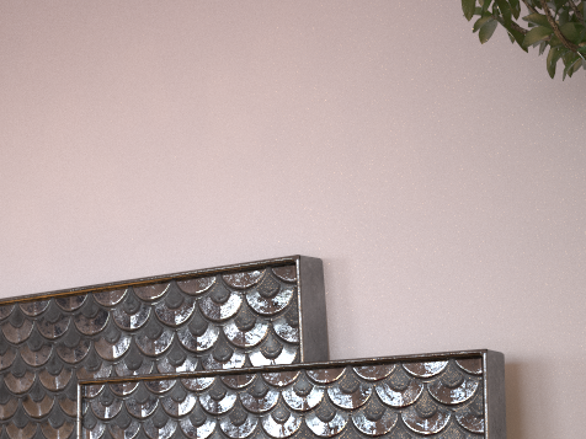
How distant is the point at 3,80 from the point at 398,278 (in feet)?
4.28

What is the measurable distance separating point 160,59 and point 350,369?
0.95 metres

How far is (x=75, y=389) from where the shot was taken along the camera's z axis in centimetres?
264

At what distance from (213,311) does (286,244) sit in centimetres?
22

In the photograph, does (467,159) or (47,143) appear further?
(47,143)

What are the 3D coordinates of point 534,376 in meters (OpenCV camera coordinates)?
(0.46, 0.30, 2.13)

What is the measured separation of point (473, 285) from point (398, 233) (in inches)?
7.8

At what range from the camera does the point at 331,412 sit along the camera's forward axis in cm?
216

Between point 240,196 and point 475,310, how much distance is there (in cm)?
62

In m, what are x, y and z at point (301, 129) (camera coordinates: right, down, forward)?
(0.02, -0.19, 2.45)

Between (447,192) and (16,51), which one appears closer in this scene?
(447,192)

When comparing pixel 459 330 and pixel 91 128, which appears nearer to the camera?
pixel 459 330

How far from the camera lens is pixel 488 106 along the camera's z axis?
7.29 feet

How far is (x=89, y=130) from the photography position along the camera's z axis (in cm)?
279

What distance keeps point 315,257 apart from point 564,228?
20.8 inches

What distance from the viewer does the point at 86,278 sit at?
2766 mm

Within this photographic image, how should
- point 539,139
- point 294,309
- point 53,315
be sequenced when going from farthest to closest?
point 53,315 → point 294,309 → point 539,139

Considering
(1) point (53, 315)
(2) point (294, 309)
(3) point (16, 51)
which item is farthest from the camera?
(3) point (16, 51)

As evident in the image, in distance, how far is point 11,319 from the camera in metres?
2.79

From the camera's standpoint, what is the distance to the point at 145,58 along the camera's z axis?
8.85ft

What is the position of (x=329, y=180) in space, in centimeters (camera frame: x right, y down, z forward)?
(8, -8, 240)

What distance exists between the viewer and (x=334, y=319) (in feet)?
7.79

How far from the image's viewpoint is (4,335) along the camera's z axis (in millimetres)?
2802
